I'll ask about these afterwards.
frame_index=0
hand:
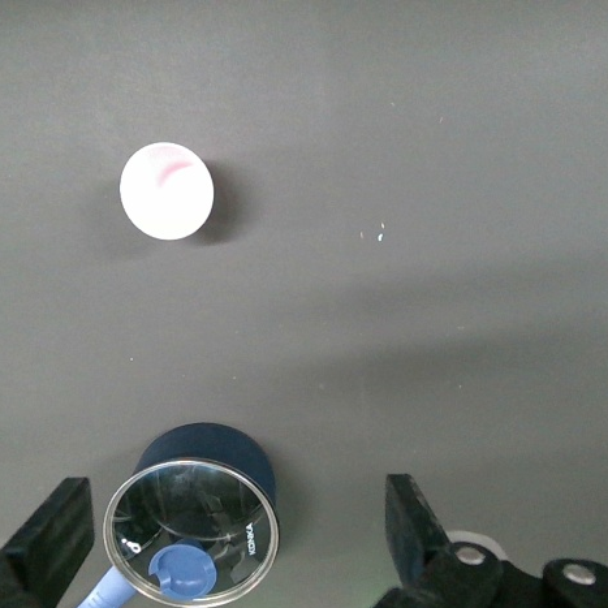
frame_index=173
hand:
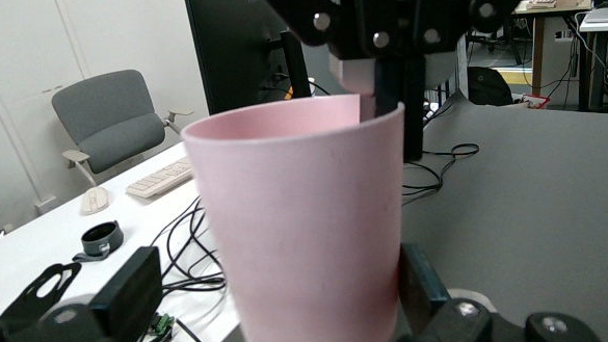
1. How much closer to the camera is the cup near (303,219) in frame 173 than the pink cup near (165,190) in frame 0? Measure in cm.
37 cm
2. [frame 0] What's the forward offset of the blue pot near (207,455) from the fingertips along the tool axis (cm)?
32 cm
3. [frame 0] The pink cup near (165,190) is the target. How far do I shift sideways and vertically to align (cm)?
9 cm left, then 15 cm up
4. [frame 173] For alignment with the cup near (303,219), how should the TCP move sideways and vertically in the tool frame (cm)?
1 cm right, then 4 cm up
